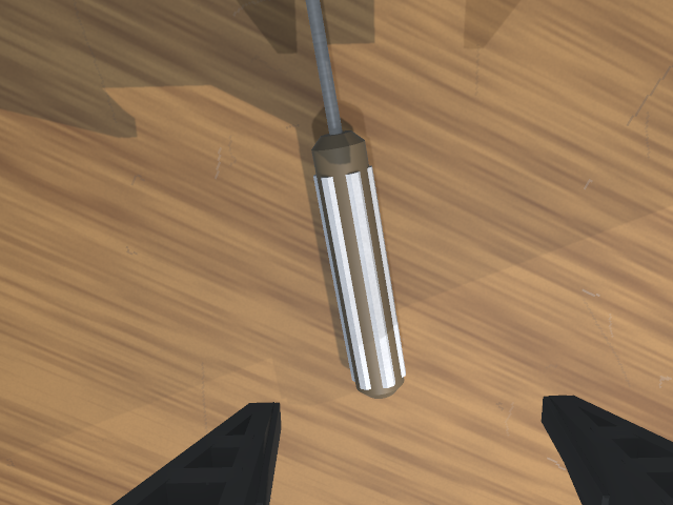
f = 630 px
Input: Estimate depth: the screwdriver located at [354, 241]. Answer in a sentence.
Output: The depth is 16.6 cm.
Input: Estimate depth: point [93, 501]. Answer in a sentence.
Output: The depth is 20.8 cm.
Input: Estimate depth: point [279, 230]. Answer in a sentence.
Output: The depth is 18.1 cm.
